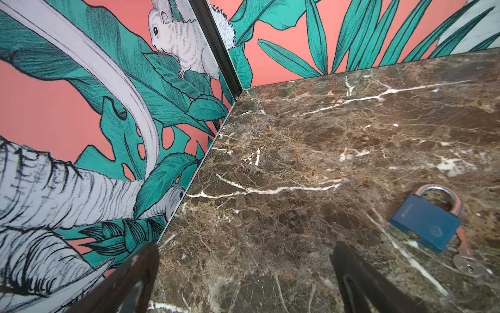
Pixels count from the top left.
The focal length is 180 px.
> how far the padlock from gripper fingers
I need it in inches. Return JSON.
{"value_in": 8.5}
